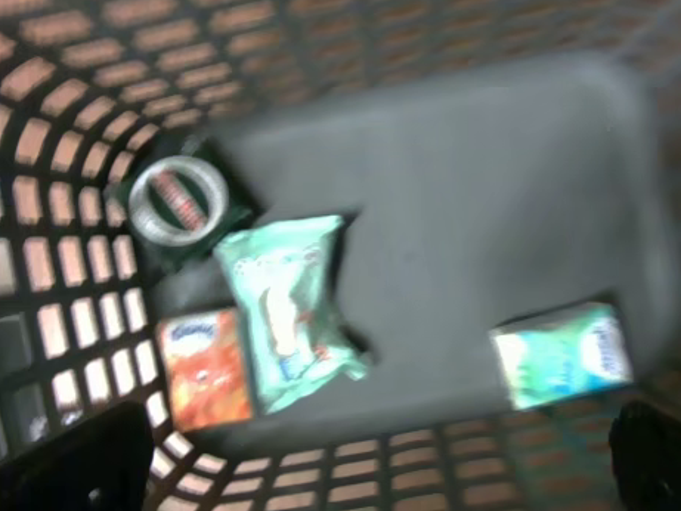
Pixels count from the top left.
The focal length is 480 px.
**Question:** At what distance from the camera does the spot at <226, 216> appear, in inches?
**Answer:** 12.3 inches.

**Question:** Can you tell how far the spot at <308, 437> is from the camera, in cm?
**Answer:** 33.0 centimetres.

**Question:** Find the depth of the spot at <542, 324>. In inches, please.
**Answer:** 11.8 inches.

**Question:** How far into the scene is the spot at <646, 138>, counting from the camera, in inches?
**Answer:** 12.1 inches.

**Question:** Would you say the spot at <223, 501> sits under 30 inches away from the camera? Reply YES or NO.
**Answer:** YES.

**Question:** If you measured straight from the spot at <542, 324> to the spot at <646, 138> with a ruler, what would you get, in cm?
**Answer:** 14.5 centimetres.

